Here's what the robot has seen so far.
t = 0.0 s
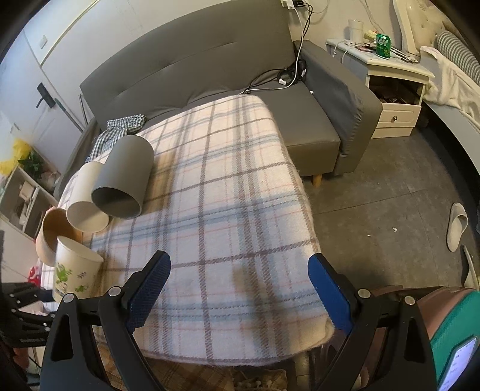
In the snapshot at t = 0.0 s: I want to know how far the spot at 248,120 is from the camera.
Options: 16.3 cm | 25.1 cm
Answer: 25.1 cm
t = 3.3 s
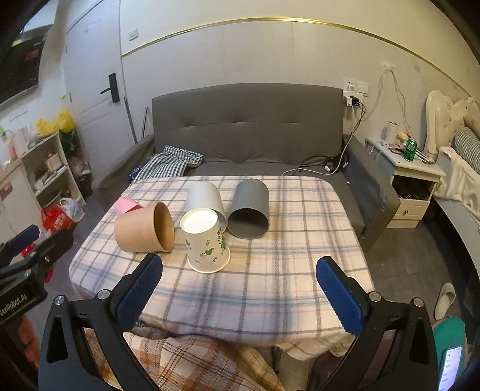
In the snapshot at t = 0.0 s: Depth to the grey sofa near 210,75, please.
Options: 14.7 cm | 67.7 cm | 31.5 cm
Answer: 67.7 cm
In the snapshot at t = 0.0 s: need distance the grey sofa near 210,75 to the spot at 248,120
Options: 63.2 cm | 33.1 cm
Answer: 63.2 cm
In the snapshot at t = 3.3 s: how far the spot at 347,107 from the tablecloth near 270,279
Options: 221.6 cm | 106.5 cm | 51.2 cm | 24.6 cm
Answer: 106.5 cm
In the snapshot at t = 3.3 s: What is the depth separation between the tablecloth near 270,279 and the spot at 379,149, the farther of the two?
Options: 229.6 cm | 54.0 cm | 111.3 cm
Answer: 54.0 cm
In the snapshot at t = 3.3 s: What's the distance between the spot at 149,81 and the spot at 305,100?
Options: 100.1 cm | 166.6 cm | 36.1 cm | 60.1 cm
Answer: 100.1 cm
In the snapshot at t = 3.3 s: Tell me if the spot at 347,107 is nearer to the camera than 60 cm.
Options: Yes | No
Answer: No
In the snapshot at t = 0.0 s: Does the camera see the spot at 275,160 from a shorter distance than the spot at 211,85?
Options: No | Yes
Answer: Yes
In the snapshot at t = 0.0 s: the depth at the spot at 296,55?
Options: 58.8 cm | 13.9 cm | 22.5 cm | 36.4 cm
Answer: 58.8 cm
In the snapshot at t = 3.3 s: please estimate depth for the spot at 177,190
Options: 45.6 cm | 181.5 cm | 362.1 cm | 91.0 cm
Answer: 45.6 cm
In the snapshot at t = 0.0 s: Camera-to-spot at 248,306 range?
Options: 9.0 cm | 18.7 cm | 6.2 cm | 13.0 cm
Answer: 13.0 cm
